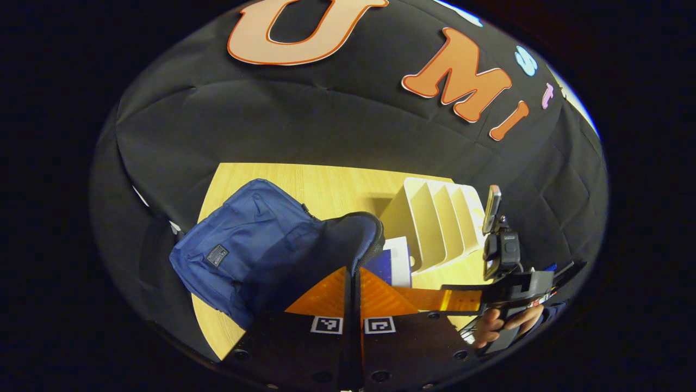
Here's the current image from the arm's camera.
| distance between the wooden table located at (326, 185) and the cream bookshelf located at (435, 223) | 374 millimetres |
| depth diff the wooden table located at (326, 185) - the cream bookshelf located at (435, 223) | 200 millimetres |
| further back: the spot at (235, 121) or the spot at (356, 201) | the spot at (356, 201) |
